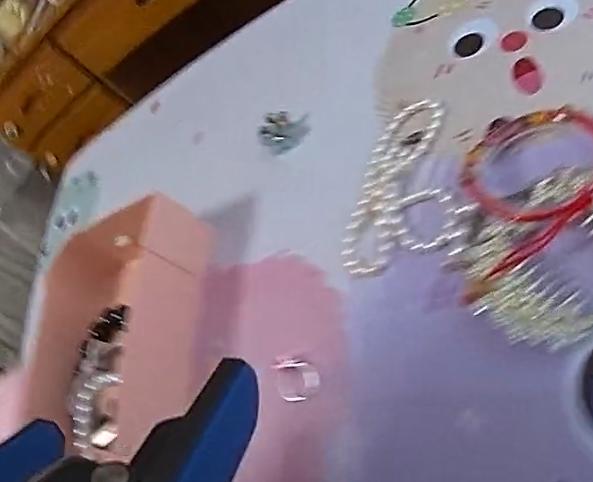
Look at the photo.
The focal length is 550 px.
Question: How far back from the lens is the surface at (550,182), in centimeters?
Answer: Approximately 19.3 centimeters

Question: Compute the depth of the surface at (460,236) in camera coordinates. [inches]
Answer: Approximately 8.6 inches

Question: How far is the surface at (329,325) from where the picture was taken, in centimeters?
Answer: Approximately 24.6 centimeters

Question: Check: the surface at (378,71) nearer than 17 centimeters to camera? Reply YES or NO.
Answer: NO

